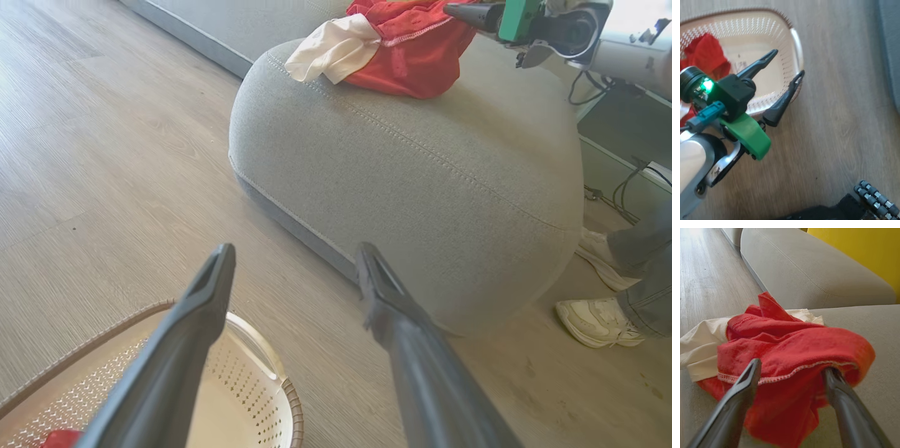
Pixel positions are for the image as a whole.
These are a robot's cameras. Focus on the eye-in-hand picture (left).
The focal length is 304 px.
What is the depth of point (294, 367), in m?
0.50
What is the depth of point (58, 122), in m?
0.73
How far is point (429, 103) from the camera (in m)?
0.43
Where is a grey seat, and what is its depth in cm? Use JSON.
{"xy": [406, 174], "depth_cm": 41.3}
